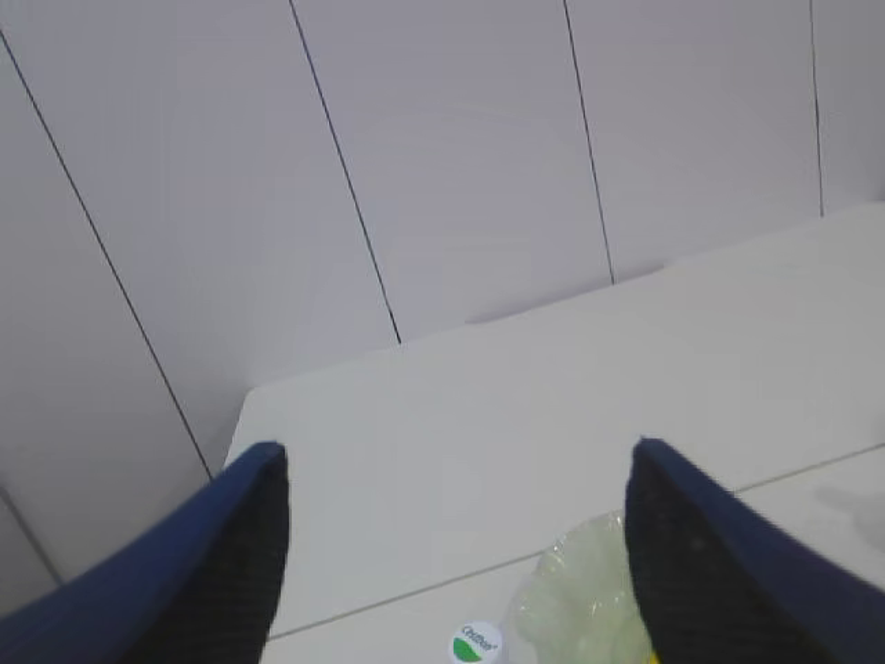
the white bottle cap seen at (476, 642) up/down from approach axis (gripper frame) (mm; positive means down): +220
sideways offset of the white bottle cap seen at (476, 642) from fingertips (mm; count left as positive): -14
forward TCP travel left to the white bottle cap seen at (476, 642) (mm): 173
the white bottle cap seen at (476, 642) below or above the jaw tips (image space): below
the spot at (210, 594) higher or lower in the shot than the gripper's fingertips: lower
